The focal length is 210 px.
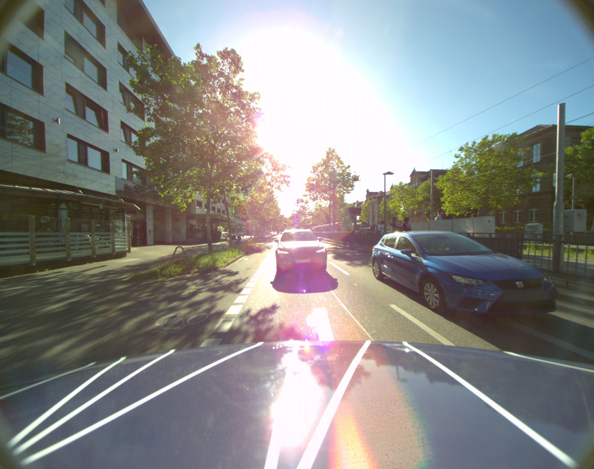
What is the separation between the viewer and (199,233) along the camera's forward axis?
32.2 m

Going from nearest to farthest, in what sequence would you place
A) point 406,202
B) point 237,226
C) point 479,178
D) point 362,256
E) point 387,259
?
point 387,259 < point 362,256 < point 406,202 < point 479,178 < point 237,226

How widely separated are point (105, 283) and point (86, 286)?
46cm

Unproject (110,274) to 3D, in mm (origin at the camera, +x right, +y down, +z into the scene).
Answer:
(-7271, 1464, 8066)

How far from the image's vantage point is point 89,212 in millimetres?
13500

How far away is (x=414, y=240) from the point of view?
210 inches

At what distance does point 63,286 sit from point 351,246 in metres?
16.1

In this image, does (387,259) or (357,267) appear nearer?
(387,259)

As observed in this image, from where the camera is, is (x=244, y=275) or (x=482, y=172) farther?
(x=482, y=172)

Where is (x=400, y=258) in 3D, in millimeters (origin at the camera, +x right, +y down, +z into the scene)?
(2276, 480, 4665)

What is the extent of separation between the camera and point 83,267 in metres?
9.46

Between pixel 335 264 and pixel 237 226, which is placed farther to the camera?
pixel 237 226

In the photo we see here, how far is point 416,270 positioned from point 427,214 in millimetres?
54624

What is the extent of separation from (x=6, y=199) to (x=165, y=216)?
67.5 feet

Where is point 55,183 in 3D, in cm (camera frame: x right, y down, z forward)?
(-1353, -300, 1164)

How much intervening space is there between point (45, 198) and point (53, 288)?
8379 mm

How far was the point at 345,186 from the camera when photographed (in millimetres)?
28382

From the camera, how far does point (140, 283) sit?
6750mm

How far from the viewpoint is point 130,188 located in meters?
17.4

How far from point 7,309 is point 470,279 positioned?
30.4 ft

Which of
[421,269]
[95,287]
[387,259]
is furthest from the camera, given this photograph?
[95,287]

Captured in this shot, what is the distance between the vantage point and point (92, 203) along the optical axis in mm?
12833

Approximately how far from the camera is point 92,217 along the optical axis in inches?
540
